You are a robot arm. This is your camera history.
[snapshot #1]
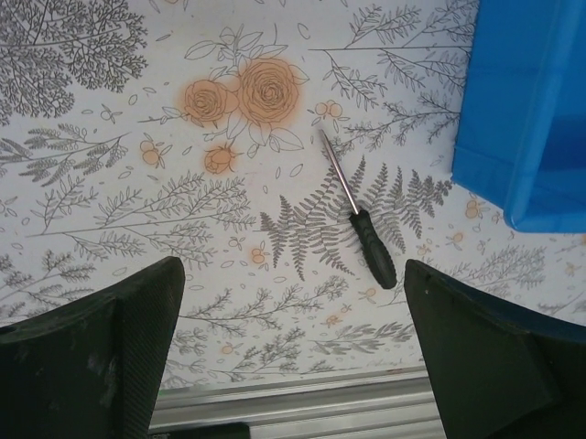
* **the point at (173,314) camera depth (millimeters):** 137
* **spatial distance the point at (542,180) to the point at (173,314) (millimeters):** 275
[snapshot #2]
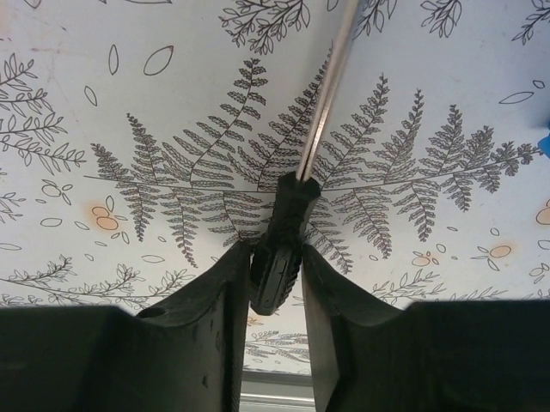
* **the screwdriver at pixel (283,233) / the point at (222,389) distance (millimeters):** 60
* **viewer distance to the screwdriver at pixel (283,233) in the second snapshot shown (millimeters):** 128
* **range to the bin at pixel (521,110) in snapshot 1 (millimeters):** 201
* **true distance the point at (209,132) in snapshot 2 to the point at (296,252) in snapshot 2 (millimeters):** 57
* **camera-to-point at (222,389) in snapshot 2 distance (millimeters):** 81
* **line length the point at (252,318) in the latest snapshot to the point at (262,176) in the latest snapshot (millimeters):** 98
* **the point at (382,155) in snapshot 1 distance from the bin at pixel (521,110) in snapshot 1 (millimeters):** 92
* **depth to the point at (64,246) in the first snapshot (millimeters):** 255
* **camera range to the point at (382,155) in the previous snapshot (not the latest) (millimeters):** 267
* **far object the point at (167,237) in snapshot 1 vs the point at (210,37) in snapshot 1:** point at (167,237) in snapshot 1
